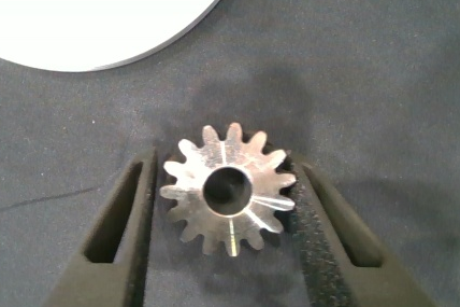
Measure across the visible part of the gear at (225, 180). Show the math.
Real span ≈ 4.2 cm
Opposite edges: (203, 127), (252, 246)
Apparent span = √((252 − 203)² + (246 − 127)²) = 129 px
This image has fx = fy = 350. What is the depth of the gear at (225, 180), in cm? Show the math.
Distance = focal length × real span ÷ apparent span = 350 × 4.2 ÷ 129 = 11.4 cm
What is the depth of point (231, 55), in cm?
12.5
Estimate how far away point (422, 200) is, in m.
0.131
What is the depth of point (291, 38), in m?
0.124
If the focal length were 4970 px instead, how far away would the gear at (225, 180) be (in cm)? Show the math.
Distance = focal length × real span ÷ apparent span = 4970 × 4.2 ÷ 129 = 161.8 cm
